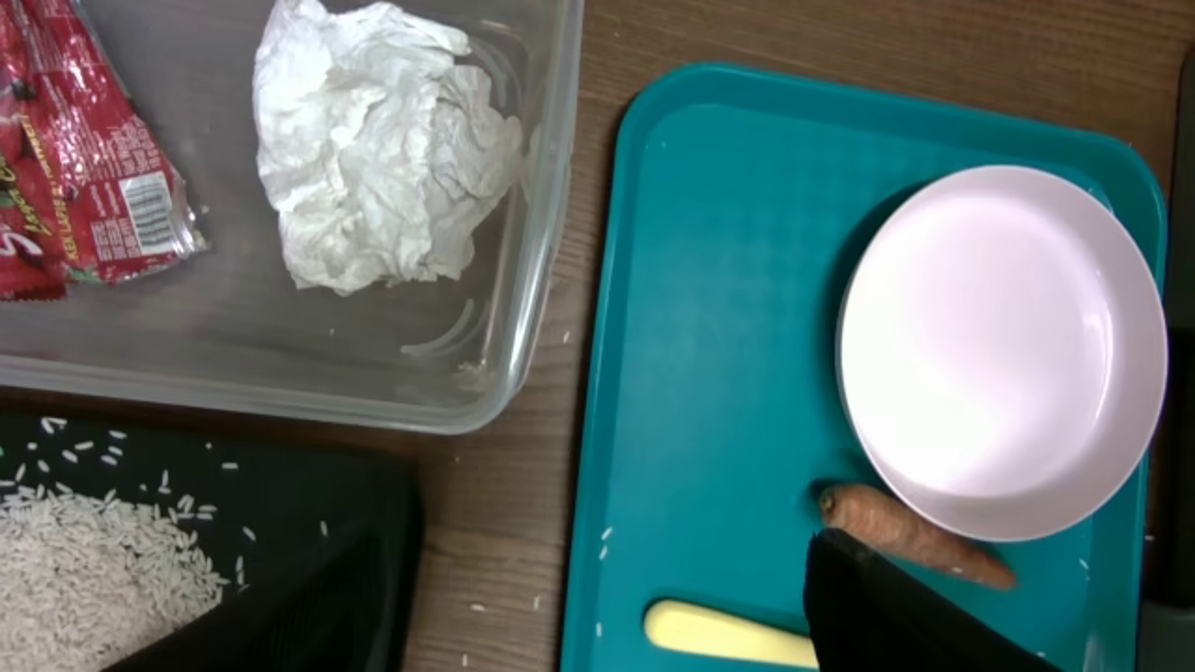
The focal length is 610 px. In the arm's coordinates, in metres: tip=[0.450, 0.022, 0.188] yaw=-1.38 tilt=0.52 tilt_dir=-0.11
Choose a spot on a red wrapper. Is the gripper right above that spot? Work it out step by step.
Red wrapper: pixel (94, 189)
Spot straight below the gripper: (527, 425)
Offset right in the image ≈ -0.179 m
Offset up in the image ≈ 0.098 m
Image right, in the arm's axes = (cos(yaw), sin(yaw)) = (cos(-1.38), sin(-1.38)) = (0.190, -0.982)
Image up, in the arm's axes = (-sin(yaw), cos(yaw)) = (0.982, 0.190)
Move = offset right × image right + offset up × image up = -0.179 × (0.190, -0.982) + 0.098 × (0.982, 0.190) = (0.062, 0.194) m
Goal = tip + move = (0.450, 0.022) + (0.062, 0.194) = (0.512, 0.216) m
Length of the move = √(0.062² + 0.194²) = 0.204 m
Lined up (within 0.02 m)? 0.204 ≥ 0.02, so no
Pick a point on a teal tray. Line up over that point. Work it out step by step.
Teal tray: pixel (770, 161)
Spot straight below the gripper: (527, 425)
Offset right in the image ≈ 0.118 m
Offset up in the image ≈ 0.132 m
Image right, in the arm's axes = (cos(yaw), sin(yaw)) = (cos(-1.38), sin(-1.38)) = (0.190, -0.982)
Image up, in the arm's axes = (-sin(yaw), cos(yaw)) = (0.982, 0.190)
Move = offset right × image right + offset up × image up = 0.118 × (0.190, -0.982) + 0.132 × (0.982, 0.190) = (0.152, -0.091) m
Goal = tip + move = (0.450, 0.022) + (0.152, -0.091) = (0.602, -0.069) m
Length of the move = √(0.152² + (-0.091)²) = 0.177 m
Lined up already (within 0.02 m)? 0.177 ≥ 0.02, so no
